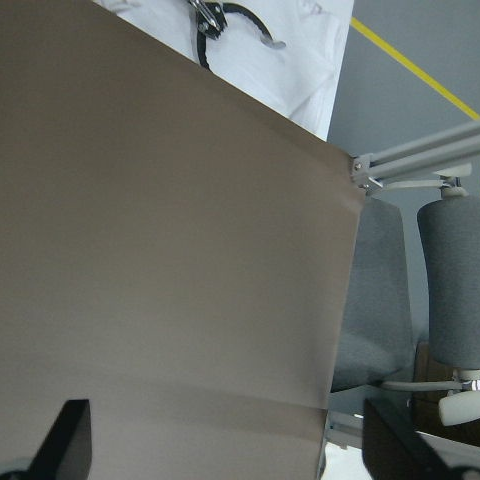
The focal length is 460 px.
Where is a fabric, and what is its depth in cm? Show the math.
Location: (461, 245)
Opposite edges: (457, 197), (474, 368)
Size in pixels = sqrt((474 - 457)^2 + (368 - 197)^2) = 172 px
Actual size ≈ 39.3 cm
Distance = focal length * actual size / size in pixels = 460 * 39.3 / 172 = 105.1 cm
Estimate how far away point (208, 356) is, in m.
0.45
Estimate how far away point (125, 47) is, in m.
0.44
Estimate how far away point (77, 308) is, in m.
0.40
